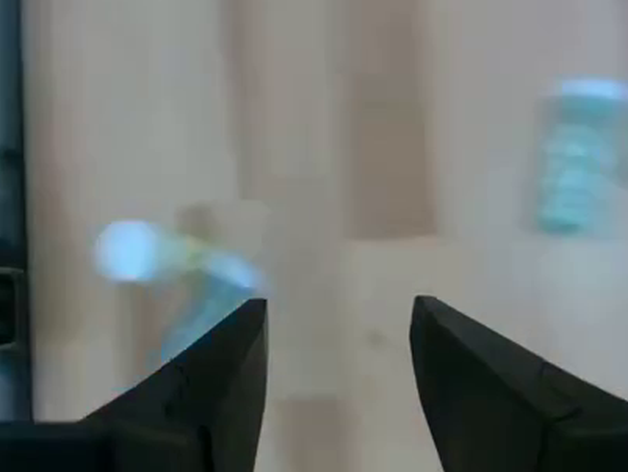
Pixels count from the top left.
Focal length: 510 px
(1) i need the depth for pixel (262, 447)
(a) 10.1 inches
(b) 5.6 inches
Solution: a
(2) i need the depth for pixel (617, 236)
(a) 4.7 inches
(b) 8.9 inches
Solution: b
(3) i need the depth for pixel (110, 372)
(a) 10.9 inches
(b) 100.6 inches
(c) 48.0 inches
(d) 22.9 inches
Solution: a
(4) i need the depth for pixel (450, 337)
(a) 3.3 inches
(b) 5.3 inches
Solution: a
